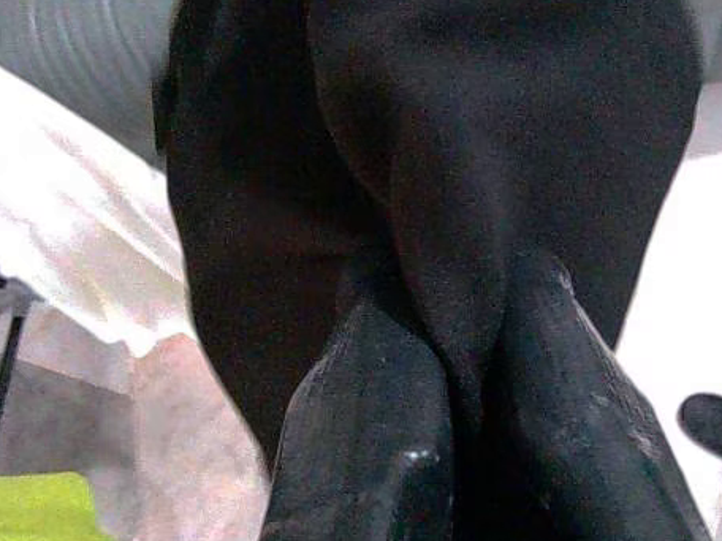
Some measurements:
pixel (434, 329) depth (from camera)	0.066 meters
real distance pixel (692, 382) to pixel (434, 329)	0.777 meters
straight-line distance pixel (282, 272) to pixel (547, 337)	0.067 meters
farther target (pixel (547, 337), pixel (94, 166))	pixel (94, 166)
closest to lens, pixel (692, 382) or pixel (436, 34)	pixel (436, 34)
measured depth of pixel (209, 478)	0.860 meters
